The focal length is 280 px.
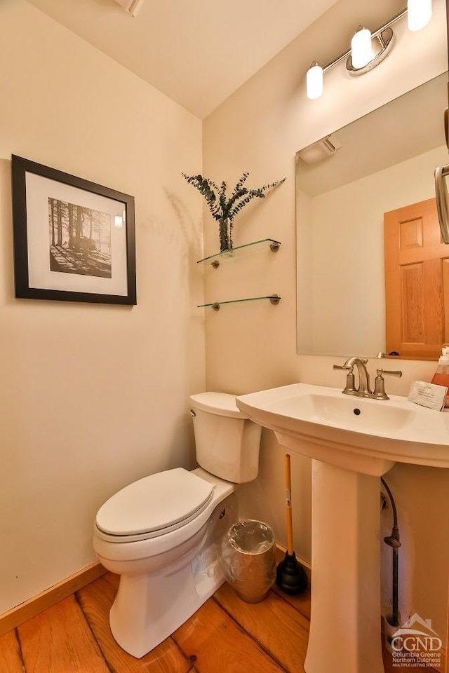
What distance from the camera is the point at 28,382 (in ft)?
3.54

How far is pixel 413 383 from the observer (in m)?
0.88

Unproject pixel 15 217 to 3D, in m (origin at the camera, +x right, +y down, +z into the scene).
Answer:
(-0.78, -0.44, 1.04)

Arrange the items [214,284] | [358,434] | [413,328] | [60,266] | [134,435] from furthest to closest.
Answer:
1. [214,284]
2. [134,435]
3. [60,266]
4. [413,328]
5. [358,434]

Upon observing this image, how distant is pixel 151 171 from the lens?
1.46 meters

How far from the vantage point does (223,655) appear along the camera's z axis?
925mm

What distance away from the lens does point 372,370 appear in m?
1.03

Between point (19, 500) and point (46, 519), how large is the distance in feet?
0.47

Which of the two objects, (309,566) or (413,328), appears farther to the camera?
(309,566)

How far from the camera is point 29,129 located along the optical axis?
108 cm

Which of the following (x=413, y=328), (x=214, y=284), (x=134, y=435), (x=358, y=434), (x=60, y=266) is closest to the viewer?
(x=358, y=434)

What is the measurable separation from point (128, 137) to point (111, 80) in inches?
9.5

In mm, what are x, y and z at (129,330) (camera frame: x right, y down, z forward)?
(-469, -29, 1369)

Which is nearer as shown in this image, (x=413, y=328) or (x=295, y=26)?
(x=413, y=328)

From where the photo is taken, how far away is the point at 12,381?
1.05 m

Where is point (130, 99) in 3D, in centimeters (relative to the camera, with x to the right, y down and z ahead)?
(-46, -118, 138)

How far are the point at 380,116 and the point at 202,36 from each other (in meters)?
0.88

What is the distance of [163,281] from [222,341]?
0.46 m

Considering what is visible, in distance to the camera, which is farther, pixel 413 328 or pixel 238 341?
pixel 238 341

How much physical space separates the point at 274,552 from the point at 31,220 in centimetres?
165

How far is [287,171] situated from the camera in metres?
1.28

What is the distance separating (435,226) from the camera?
90cm

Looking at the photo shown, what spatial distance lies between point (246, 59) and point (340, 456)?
177cm
